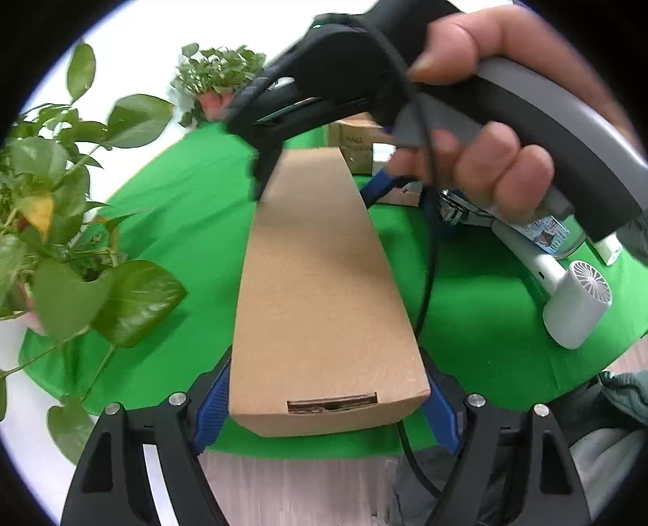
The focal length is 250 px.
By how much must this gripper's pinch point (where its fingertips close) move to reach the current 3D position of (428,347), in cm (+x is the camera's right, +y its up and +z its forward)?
(7.8, -1.7, 4.1)

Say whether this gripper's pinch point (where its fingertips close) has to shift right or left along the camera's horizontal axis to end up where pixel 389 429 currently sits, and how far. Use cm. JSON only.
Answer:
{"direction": "right", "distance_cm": 4.1}

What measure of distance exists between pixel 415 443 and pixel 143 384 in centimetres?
21.4

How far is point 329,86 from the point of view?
0.104 meters

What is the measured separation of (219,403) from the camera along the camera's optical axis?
0.083 meters

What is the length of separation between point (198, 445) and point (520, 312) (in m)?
0.258

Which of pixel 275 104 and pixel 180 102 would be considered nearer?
pixel 275 104

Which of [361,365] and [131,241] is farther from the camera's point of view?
[131,241]

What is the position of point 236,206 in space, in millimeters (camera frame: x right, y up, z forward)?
(-122, 100, 320)

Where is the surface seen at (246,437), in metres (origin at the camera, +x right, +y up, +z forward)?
(-0.052, -0.104, 0.135)

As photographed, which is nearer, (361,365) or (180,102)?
(361,365)

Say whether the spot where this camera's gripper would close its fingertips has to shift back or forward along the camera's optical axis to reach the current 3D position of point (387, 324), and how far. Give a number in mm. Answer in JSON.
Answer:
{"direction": "back", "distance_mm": 28}

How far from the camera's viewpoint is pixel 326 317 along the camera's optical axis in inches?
4.18

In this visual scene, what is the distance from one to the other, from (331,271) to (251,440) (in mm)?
121

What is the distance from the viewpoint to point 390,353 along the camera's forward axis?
0.306 feet

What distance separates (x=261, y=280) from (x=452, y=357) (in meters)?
0.146

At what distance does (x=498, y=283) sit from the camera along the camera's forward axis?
207 millimetres

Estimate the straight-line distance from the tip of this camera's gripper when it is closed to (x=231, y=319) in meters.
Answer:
0.104

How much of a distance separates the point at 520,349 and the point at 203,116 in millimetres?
1307

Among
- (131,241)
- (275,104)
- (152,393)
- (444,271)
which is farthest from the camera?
(131,241)

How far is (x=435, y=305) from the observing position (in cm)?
19.8

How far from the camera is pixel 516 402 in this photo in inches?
5.13

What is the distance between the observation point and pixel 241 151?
0.482 metres

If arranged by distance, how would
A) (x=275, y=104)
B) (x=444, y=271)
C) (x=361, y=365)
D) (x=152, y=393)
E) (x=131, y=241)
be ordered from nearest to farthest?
(x=361, y=365) < (x=275, y=104) < (x=152, y=393) < (x=444, y=271) < (x=131, y=241)

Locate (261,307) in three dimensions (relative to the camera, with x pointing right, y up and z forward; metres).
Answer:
(-0.029, -0.013, 0.111)

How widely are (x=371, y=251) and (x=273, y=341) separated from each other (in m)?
0.071

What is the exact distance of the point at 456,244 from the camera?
243 millimetres
